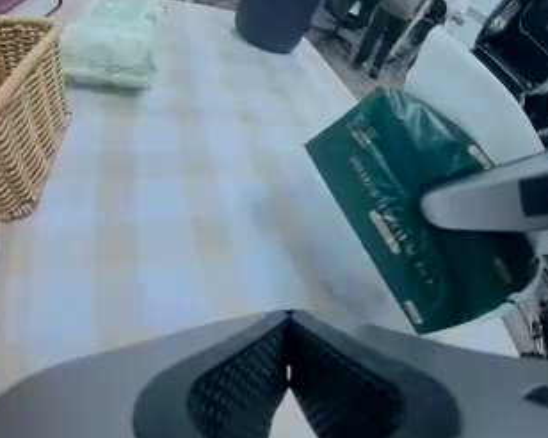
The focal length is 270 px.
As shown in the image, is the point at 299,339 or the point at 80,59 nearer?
the point at 299,339

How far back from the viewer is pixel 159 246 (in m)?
0.190

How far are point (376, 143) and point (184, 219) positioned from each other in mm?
152

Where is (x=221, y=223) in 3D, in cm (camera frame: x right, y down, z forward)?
(-4.3, 0.4, 21.9)

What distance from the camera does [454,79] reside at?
4.80 inches

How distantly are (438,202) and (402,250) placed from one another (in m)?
0.040

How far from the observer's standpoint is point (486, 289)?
13.6 cm

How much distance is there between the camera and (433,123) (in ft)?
0.439

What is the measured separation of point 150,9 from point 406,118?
314 millimetres

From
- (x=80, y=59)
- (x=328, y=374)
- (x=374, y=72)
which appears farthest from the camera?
(x=374, y=72)

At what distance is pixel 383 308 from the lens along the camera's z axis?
0.232 metres

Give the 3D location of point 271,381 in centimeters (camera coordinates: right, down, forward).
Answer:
(-0.1, 6.2, 9.6)

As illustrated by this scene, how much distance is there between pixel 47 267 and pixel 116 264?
0.157 ft

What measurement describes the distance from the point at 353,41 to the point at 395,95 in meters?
3.416

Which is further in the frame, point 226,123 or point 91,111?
point 226,123

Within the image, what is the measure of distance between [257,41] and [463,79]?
40.3 cm

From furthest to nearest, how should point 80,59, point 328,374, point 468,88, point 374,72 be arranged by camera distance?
point 374,72 > point 80,59 > point 468,88 > point 328,374

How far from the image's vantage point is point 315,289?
0.219 meters

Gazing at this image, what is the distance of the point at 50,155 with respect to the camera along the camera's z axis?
17.7 centimetres

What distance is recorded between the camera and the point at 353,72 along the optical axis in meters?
2.428

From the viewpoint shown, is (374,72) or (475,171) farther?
(374,72)

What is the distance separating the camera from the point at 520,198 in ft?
0.319

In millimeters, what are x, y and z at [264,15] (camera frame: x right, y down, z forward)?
(-20, -341, 374)
